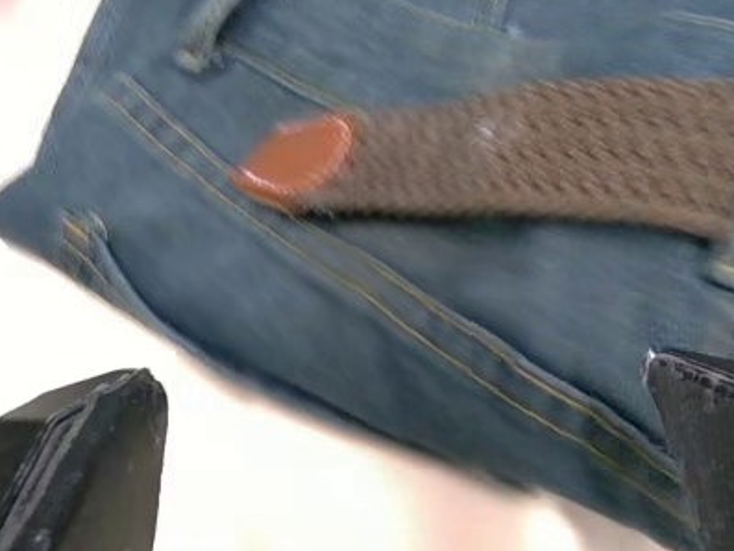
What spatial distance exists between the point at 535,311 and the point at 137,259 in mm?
127

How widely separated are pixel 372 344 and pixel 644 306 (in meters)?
0.066

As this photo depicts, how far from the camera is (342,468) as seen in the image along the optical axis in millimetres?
193

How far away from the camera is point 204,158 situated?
0.755 ft

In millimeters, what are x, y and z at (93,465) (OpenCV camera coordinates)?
(-27, 18, 69)

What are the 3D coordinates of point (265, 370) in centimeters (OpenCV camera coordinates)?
(-2.9, 2.7, 20.3)

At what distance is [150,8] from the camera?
27.4 cm

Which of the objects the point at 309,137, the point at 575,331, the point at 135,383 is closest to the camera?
the point at 135,383

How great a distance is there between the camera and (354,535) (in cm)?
18.6

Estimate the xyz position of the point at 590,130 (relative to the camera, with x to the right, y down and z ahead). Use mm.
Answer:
(51, -33, 170)

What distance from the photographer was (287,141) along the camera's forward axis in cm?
21.4

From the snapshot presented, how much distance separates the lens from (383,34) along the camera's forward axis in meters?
0.221

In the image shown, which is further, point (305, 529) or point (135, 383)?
point (305, 529)

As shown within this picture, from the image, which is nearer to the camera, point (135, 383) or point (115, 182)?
point (135, 383)

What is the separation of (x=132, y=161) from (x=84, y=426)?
7.38 inches

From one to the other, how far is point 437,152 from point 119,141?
12.2 cm

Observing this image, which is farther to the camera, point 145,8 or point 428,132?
point 145,8

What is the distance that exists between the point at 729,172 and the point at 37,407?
138mm

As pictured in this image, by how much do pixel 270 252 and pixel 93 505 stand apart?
14.0 cm

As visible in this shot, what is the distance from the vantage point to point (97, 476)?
69 mm

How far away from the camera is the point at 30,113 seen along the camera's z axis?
0.295 metres

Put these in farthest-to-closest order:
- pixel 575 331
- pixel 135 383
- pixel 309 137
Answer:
pixel 309 137 → pixel 575 331 → pixel 135 383

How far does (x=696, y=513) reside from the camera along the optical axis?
0.092 meters
